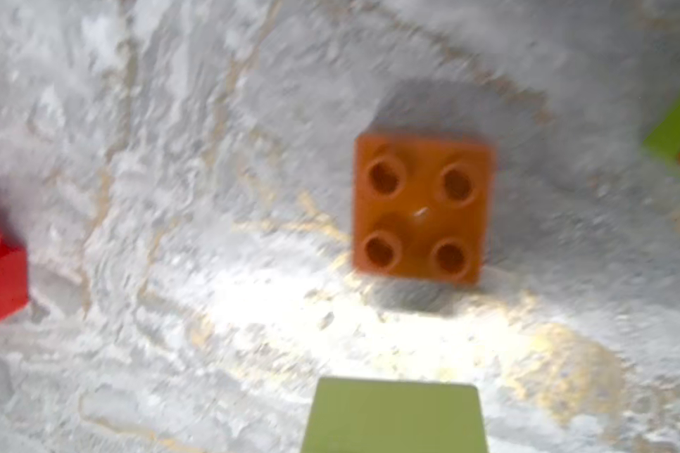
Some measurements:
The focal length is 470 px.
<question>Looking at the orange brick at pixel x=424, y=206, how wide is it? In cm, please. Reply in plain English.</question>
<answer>I'd put it at 3.1 cm.</answer>
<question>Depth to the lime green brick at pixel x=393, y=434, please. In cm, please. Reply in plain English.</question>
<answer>It's roughly 8.7 cm from the lens.</answer>
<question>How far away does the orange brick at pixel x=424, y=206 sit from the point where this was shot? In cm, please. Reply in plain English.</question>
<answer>About 10.9 cm from the camera.</answer>
